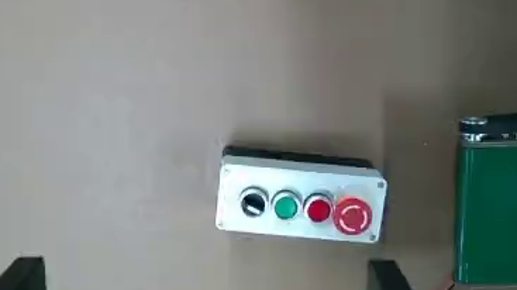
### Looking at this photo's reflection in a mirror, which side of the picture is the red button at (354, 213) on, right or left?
left

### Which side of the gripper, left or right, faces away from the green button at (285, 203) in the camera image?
left

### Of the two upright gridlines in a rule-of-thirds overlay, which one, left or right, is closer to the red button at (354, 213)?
right

